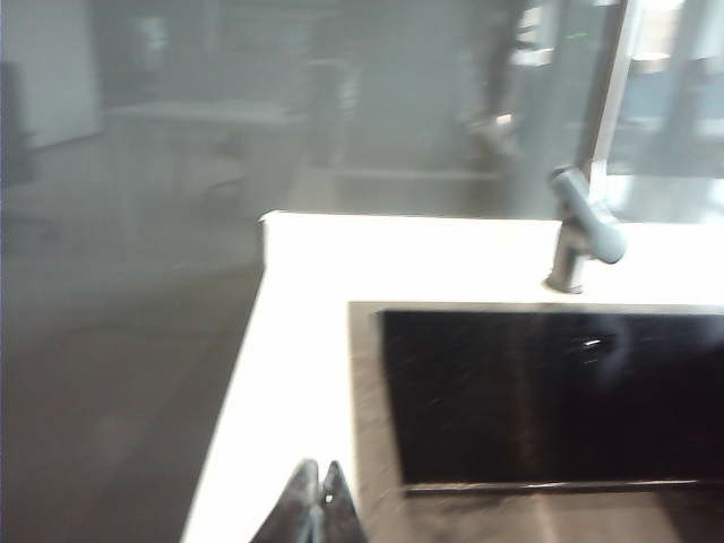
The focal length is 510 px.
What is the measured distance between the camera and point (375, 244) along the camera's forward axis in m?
0.607

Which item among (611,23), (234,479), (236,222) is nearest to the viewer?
(234,479)

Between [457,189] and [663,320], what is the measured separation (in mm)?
258

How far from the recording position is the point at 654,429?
556mm

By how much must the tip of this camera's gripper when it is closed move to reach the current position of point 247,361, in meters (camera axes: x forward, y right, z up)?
(0.294, -0.085, -0.029)

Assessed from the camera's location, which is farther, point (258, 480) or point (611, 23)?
point (611, 23)

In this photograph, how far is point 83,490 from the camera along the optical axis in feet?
2.245

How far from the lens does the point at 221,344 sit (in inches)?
25.17

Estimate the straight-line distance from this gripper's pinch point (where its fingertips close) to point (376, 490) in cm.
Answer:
19.5

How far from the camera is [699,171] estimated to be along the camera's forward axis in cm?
63.6

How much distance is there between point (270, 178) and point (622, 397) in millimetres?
447

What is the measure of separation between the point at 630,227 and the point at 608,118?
0.180m

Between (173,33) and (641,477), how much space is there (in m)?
0.693

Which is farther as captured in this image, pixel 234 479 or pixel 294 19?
pixel 294 19

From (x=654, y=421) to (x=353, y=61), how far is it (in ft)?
1.648

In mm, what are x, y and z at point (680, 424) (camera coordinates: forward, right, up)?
(558, 334, -164)

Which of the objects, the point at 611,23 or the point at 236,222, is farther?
the point at 236,222

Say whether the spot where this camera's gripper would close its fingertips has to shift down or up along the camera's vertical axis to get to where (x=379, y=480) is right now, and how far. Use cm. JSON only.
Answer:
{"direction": "down", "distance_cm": 7.5}

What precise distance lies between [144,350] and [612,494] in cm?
56.1

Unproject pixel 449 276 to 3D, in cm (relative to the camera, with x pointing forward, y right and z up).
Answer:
(60.0, 9.1, -0.4)

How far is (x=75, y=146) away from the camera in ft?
1.796

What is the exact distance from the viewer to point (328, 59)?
21.62 inches

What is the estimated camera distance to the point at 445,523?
0.513 metres

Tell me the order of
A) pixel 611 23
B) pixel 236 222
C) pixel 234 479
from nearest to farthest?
pixel 234 479, pixel 611 23, pixel 236 222

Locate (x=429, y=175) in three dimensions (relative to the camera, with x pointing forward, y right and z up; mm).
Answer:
(604, 68, 114)

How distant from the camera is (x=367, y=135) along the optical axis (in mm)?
580

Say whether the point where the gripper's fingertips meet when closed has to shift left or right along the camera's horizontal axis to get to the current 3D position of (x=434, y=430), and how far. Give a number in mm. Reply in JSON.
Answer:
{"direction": "right", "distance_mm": 74}
